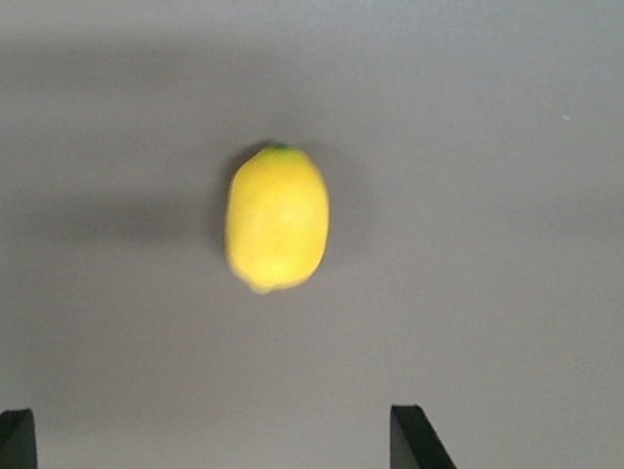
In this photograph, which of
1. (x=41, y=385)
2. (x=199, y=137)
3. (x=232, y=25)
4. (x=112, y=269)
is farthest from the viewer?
(x=41, y=385)

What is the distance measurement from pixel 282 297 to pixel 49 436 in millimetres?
213

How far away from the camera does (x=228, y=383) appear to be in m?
0.449

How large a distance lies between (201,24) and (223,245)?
145mm

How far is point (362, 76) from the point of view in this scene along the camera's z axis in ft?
1.230

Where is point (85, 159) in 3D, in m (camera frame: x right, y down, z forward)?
(-0.146, -0.048, 0.377)

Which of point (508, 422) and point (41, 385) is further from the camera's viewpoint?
point (508, 422)

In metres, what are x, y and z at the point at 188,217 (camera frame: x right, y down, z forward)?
(-0.082, -0.012, 0.399)

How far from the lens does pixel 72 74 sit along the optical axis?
1.168 feet

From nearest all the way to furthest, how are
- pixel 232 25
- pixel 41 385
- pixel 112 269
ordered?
pixel 232 25 < pixel 112 269 < pixel 41 385

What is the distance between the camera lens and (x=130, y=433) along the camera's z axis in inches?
18.05

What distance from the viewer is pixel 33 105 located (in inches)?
14.20

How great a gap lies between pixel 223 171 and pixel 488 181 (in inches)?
6.84

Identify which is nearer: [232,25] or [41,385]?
[232,25]

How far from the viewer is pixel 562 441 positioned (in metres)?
0.495

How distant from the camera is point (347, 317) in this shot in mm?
438

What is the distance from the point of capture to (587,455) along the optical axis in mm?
502

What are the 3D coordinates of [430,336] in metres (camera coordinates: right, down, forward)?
(0.083, 0.072, 0.449)

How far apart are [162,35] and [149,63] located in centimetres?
1.9

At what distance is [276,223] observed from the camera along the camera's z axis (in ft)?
1.134

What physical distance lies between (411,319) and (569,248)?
0.385 feet

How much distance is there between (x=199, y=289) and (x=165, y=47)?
164 mm

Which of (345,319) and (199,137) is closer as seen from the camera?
(199,137)
